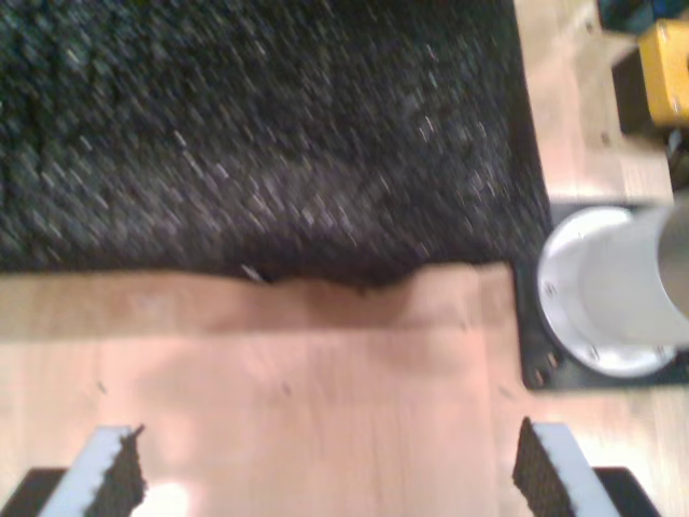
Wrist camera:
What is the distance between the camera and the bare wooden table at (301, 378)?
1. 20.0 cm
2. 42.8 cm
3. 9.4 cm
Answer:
2
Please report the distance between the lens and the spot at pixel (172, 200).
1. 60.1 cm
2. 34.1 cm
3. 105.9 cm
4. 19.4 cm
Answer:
2
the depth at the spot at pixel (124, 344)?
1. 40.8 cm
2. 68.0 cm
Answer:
1
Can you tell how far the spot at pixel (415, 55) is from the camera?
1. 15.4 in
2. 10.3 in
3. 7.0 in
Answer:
1
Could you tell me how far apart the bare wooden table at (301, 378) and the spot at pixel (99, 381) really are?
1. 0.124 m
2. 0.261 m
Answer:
1
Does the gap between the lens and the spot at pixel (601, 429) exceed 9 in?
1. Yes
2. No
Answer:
1
